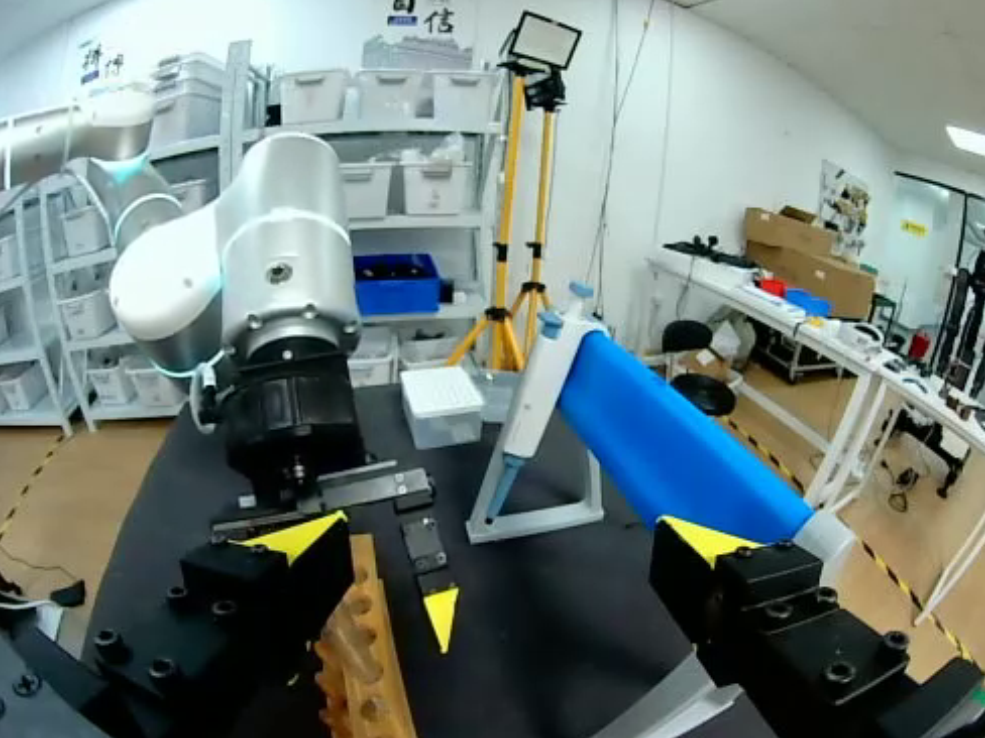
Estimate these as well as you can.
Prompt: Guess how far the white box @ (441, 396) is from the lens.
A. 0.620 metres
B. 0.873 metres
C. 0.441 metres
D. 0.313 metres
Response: A

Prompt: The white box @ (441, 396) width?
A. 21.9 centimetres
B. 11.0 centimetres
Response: B

